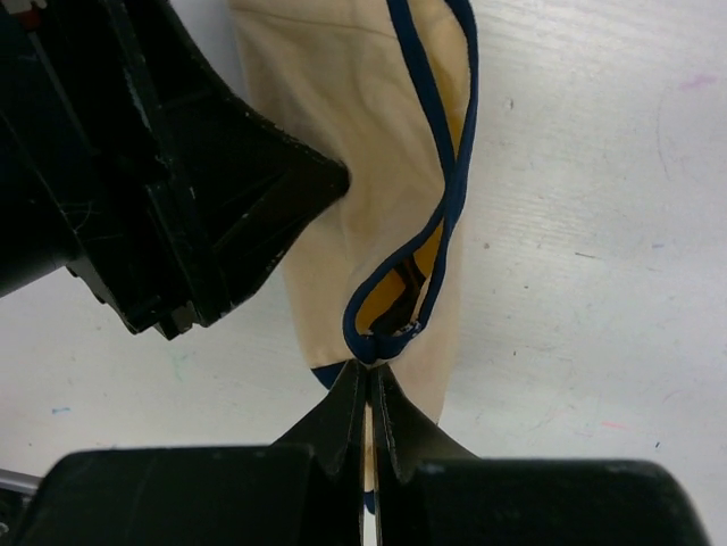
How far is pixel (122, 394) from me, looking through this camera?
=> approx. 298 mm
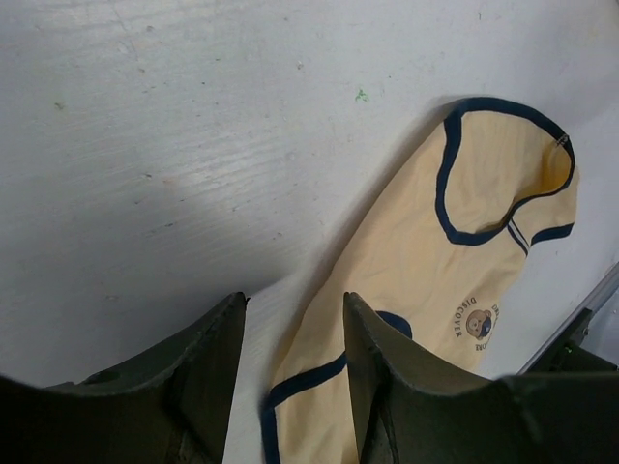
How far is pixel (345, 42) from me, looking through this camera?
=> approx. 139 mm
